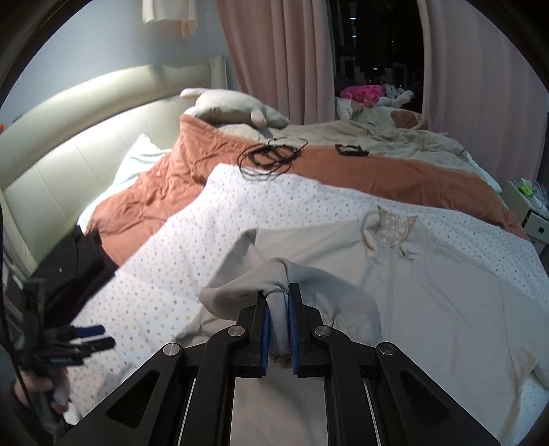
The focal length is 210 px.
The range from the camera to the spot at pixel (198, 234) is 0.548 m.
The spot at pixel (392, 320) lies at a distance from the spot at pixel (198, 234) of about 0.501 m.
Comparing how far the spot at pixel (392, 320) and the spot at pixel (341, 133) are from the camera, the farther is the spot at pixel (341, 133).
The camera is separated from the spot at pixel (214, 381) by 0.050 m.
The actual distance between the spot at pixel (301, 308) and the spot at pixel (268, 119) is close to 1.128 m.
The spot at pixel (242, 394) lies at roughly 0.235 m from the camera.
From the viewpoint of this photo, the spot at pixel (301, 308) is 0.092 m away.
